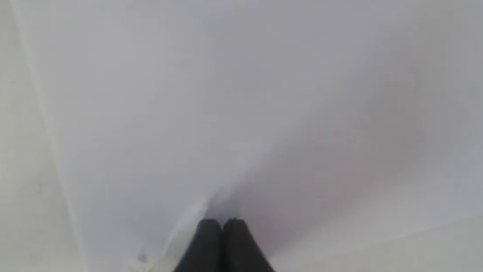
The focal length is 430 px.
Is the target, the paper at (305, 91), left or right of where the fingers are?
Right

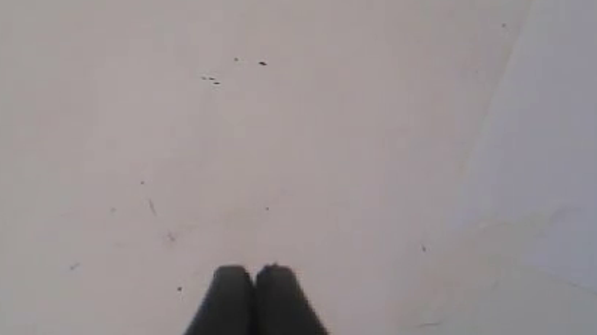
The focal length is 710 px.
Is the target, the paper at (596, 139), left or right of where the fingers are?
Right

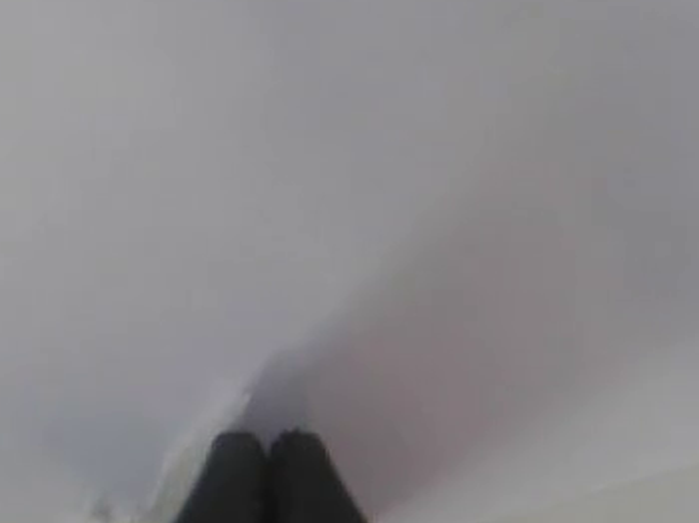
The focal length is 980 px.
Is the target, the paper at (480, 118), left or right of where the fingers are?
Right

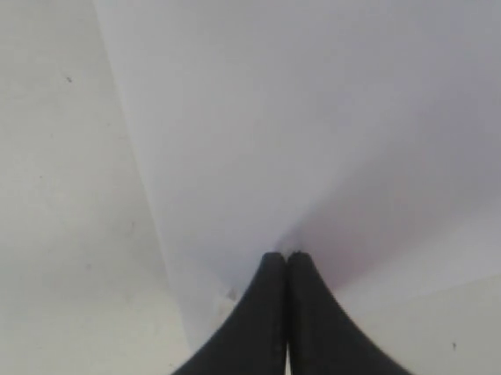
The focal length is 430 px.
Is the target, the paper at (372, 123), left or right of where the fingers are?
Right

